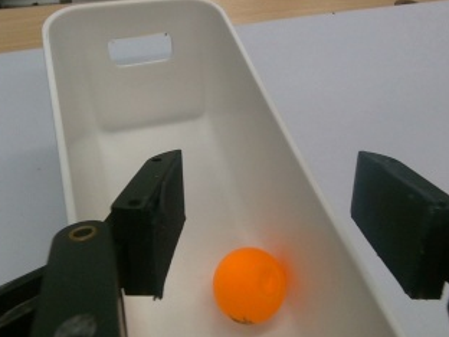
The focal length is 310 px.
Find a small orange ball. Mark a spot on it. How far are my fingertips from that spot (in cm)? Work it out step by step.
Where the fingertips would meet: pixel (265, 175), depth ≈ 11.2 cm
Small orange ball: pixel (249, 285), depth ≈ 17.8 cm
Ahead = object depth - fingertip depth = 17.8 - 11.2 = 6.6 cm
Right of the fingertips ≈ -0.3 cm
Down from the fingertips ≈ 6.4 cm
Total distance = √(ahead² + right² + down²) = √(6.6² + (-0.3)² + 6.4²) = 9.2 cm
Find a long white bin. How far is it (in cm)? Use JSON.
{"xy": [150, 91], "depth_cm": 23.4}
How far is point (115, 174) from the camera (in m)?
0.232
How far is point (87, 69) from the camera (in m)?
0.204
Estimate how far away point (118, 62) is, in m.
0.300
